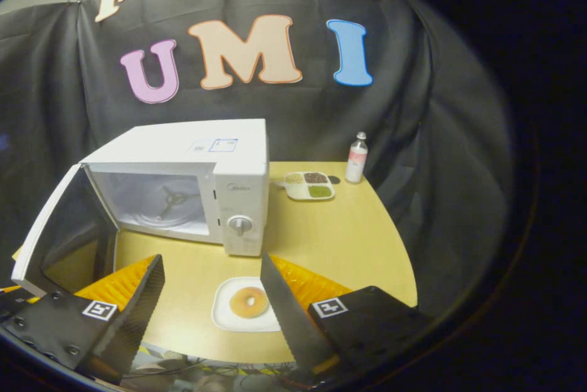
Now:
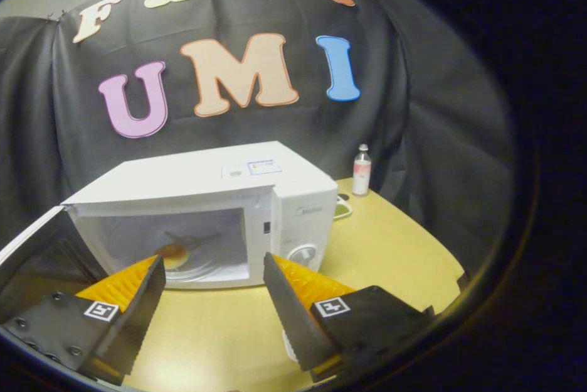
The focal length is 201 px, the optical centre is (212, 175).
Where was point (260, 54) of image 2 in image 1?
[265, 35]
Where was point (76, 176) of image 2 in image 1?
[101, 135]
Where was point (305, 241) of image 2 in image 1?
[239, 212]
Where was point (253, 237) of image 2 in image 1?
[206, 201]
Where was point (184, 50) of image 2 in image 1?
[191, 30]
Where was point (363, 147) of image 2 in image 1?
[361, 135]
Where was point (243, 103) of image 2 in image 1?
[245, 79]
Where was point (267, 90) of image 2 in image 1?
[270, 69]
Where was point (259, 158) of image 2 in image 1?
[228, 136]
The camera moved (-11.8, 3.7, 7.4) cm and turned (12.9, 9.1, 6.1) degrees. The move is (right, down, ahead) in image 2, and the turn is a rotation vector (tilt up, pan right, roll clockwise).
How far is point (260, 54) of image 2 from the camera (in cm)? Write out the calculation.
Same point in image 1: (265, 35)
Lens distortion: too large to triangulate
Depth ~ 54.9 cm
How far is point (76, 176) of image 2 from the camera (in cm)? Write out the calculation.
Same point in image 1: (101, 135)
Lens distortion: too large to triangulate
Depth ~ 76.8 cm
